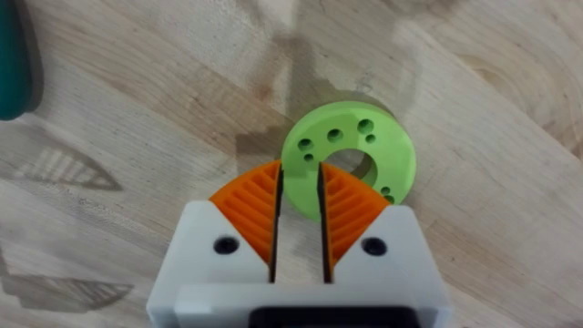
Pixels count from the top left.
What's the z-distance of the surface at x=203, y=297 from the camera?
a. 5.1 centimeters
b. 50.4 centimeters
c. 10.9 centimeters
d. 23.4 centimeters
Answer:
c
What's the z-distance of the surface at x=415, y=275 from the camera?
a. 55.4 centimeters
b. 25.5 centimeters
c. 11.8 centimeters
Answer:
c
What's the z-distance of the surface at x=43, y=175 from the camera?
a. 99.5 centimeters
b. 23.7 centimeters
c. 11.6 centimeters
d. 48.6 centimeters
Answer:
b
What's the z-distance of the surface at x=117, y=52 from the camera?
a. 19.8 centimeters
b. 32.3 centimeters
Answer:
a
